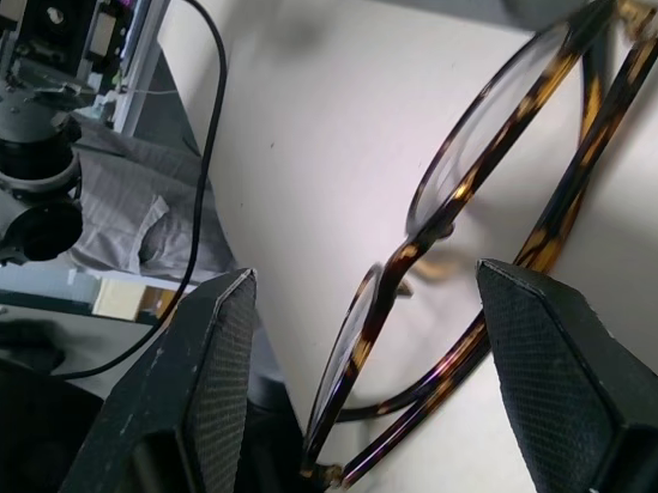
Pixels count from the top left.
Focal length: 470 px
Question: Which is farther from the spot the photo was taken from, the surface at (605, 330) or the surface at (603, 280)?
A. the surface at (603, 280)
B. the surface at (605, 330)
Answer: A

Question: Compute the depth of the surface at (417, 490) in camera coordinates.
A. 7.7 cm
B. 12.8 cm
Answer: B

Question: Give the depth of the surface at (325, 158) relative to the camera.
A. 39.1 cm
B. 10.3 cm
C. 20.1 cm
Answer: C

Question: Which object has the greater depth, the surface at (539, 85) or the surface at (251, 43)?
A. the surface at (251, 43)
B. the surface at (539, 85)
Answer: A

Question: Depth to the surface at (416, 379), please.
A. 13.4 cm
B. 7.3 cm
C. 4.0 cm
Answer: A

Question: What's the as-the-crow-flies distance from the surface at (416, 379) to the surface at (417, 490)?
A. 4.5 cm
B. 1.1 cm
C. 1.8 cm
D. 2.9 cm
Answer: D

